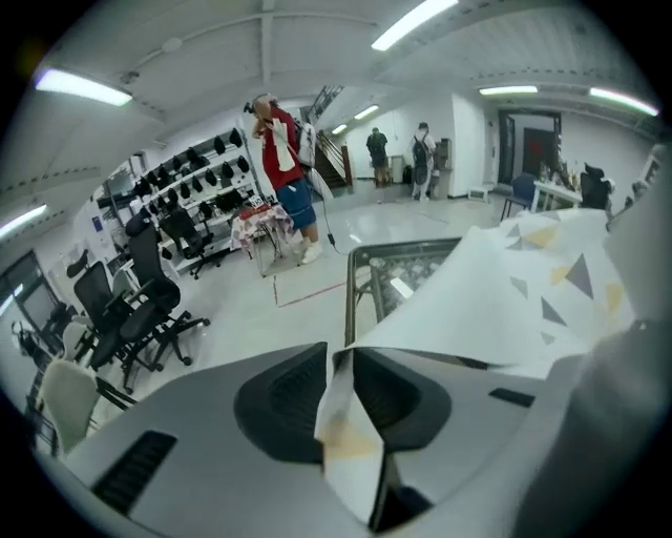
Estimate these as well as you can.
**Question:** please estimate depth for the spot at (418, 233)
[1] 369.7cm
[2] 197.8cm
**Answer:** [2] 197.8cm

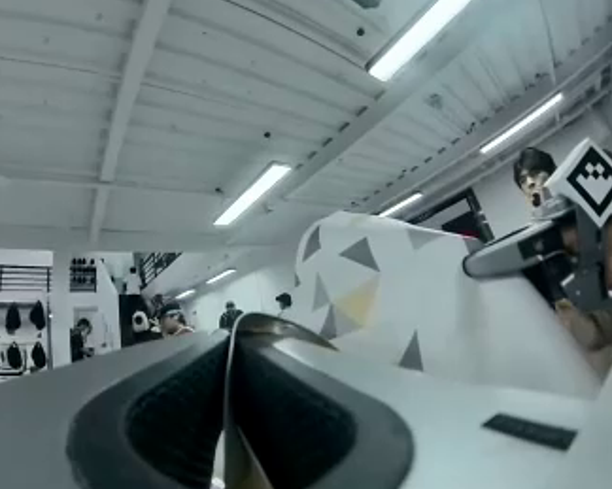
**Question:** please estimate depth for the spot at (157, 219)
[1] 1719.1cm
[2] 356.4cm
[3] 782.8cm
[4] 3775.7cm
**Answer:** [2] 356.4cm

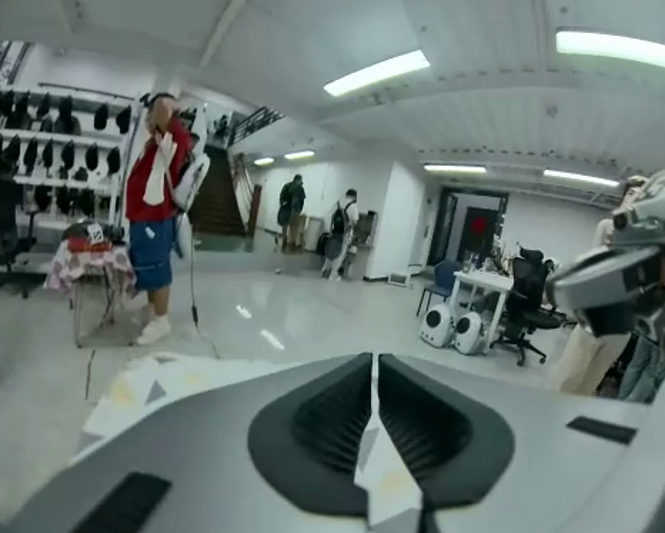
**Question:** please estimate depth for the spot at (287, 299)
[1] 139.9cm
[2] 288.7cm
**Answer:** [2] 288.7cm

